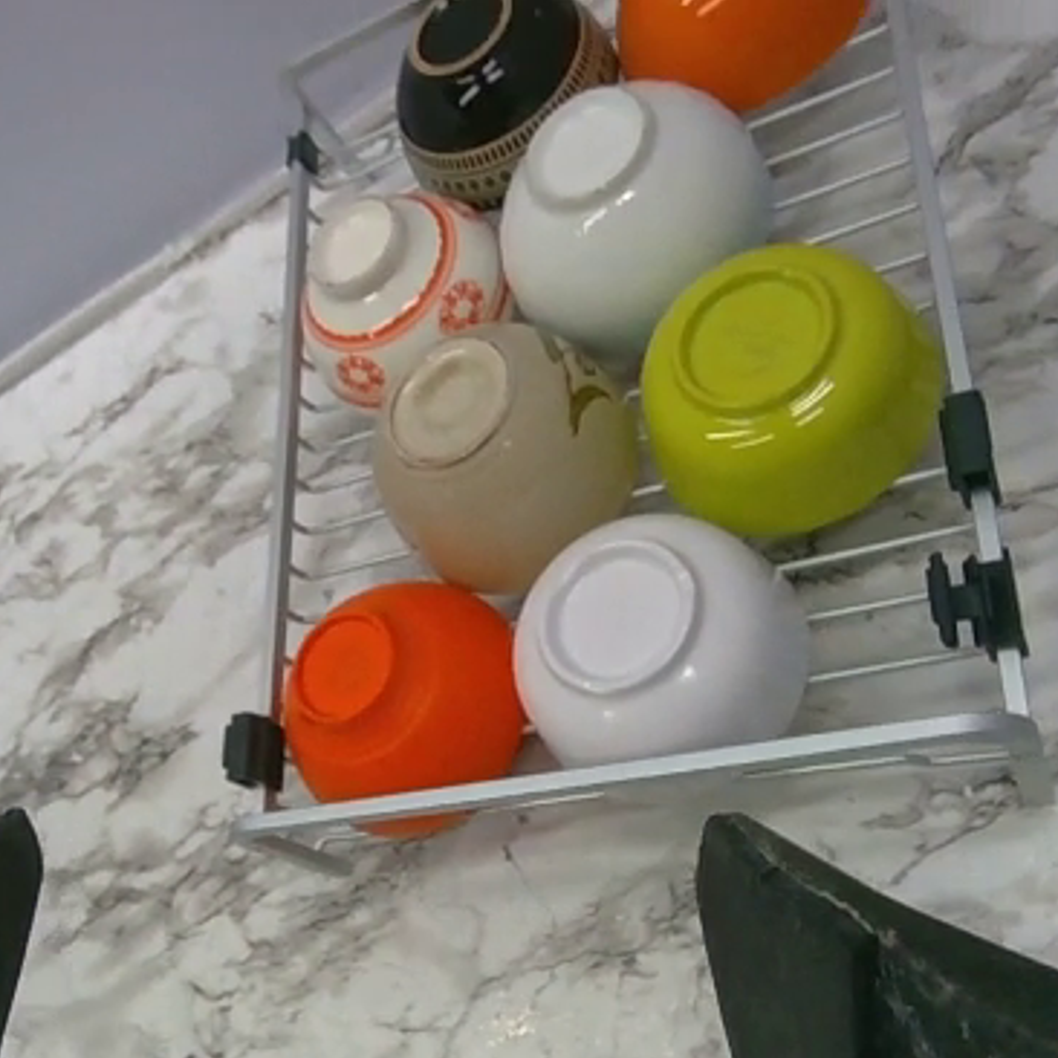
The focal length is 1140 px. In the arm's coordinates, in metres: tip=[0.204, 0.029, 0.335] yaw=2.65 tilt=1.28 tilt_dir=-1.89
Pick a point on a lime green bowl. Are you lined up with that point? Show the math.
Lime green bowl: pixel (790, 377)
Spot straight below the gripper: (846, 1024)
Gap right in the image ≈ 0.030 m (as if seen from straight overhead; perspective puts the point's pixel left of the landing spot)
Gap up in the image ≈ 0.208 m
Image right, in the arm's axes = (cos(yaw), sin(yaw)) = (cos(2.65), sin(2.65)) = (-0.882, 0.472)
Image up, in the arm's axes = (-sin(yaw), cos(yaw)) = (-0.472, -0.882)
Move = gap right * image right + gap up * image up = 0.030 * (-0.882, 0.472) + 0.208 * (-0.472, -0.882) = (-0.125, -0.169) m
New position = tip + move = (0.204, 0.029) + (-0.125, -0.169) = (0.079, -0.140) m
Length of the move = sqrt((-0.125)^2 + (-0.169)^2) = 0.210 m
Lined up (within 0.02 m)? 0.210 >= 0.02, so no
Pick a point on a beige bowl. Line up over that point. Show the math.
Beige bowl: pixel (501, 458)
Spot straight below the gripper: (846, 1024)
Gap right in the image ≈ -0.078 m
Gap up in the image ≈ 0.208 m
Image right, in the arm's axes = (cos(yaw), sin(yaw)) = (cos(2.65), sin(2.65)) = (-0.882, 0.472)
Image up, in the arm's axes = (-sin(yaw), cos(yaw)) = (-0.472, -0.882)
Move = gap right * image right + gap up * image up = -0.078 * (-0.882, 0.472) + 0.208 * (-0.472, -0.882) = (-0.029, -0.220) m
New position = tip + move = (0.204, 0.029) + (-0.029, -0.220) = (0.175, -0.191) m
Length of the move = sqrt((-0.029)^2 + (-0.220)^2) = 0.222 m
Lined up to begin with (within 0.02 m)? 0.222 >= 0.02, so no
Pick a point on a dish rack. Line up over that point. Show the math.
Dish rack: pixel (900, 695)
Spot straight below the gripper: (846, 1024)
Gap right in the image ≈ 0.038 m
Gap up in the image ≈ 0.120 m
Image right, in the arm's axes = (cos(yaw), sin(yaw)) = (cos(2.65), sin(2.65)) = (-0.882, 0.472)
Image up, in the arm's axes = (-sin(yaw), cos(yaw)) = (-0.472, -0.882)
Move = gap right * image right + gap up * image up = 0.038 * (-0.882, 0.472) + 0.120 * (-0.472, -0.882) = (-0.090, -0.088) m
New position = tip + move = (0.204, 0.029) + (-0.090, -0.088) = (0.114, -0.059) m
Length of the move = sqrt((-0.090)^2 + (-0.088)^2) = 0.126 m
Lined up to begin with (within 0.02 m)? 0.126 >= 0.02, so no
